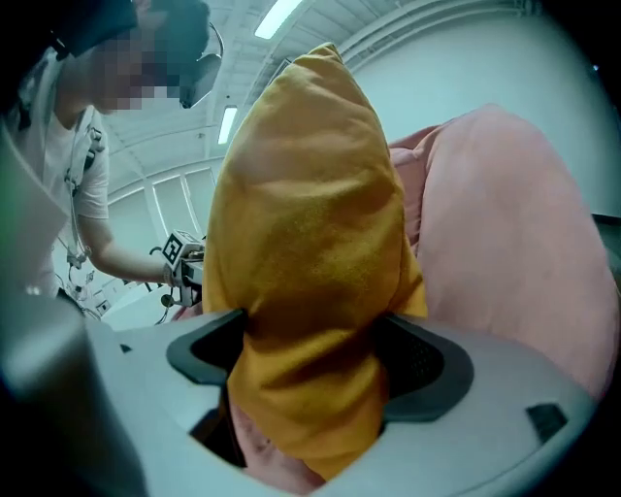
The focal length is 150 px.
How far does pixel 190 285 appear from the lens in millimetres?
246

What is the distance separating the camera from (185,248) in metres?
0.246

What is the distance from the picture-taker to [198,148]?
8.519 ft

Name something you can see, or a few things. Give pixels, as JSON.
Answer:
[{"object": "pillow", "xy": [311, 243]}, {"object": "pink seat", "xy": [504, 253]}]

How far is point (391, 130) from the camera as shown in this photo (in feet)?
4.617

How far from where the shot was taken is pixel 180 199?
9.784ft

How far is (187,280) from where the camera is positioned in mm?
241

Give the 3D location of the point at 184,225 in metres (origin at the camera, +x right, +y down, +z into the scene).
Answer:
(-3.299, -0.468, 3.126)

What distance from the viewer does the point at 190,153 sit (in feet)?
8.681

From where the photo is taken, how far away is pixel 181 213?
9.989ft
